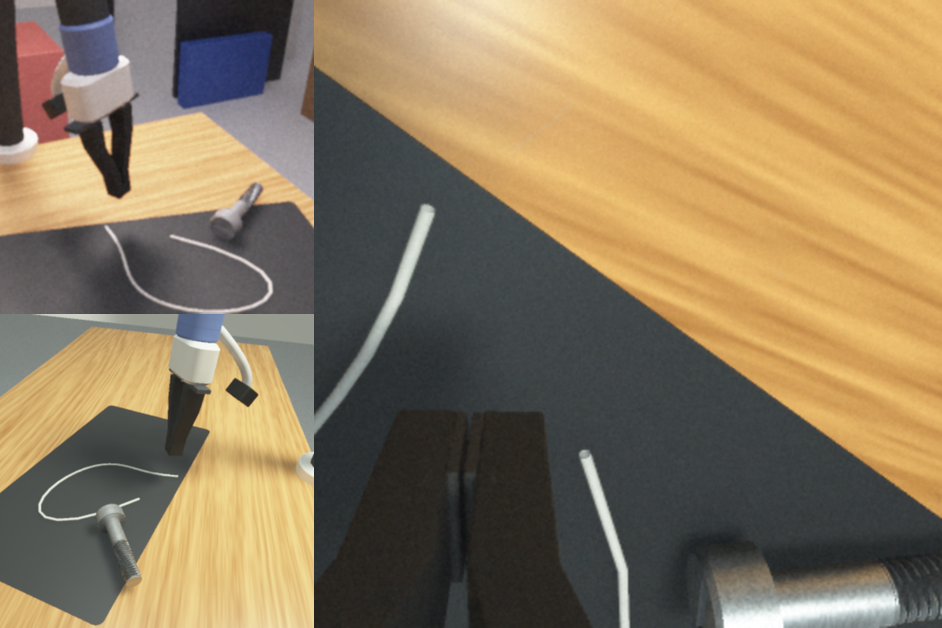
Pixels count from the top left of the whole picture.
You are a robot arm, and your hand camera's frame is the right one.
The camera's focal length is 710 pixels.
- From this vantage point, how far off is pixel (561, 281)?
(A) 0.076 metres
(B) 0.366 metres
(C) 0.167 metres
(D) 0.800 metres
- (C) 0.167 metres
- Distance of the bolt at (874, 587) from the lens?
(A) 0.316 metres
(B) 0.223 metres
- (B) 0.223 metres
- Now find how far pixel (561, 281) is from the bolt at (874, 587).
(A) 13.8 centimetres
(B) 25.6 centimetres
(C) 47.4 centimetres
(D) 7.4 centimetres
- (A) 13.8 centimetres
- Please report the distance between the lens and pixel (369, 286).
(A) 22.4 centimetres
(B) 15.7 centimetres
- (B) 15.7 centimetres
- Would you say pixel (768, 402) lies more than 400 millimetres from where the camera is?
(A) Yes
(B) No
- (B) No
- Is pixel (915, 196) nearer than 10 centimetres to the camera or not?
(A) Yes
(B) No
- (B) No
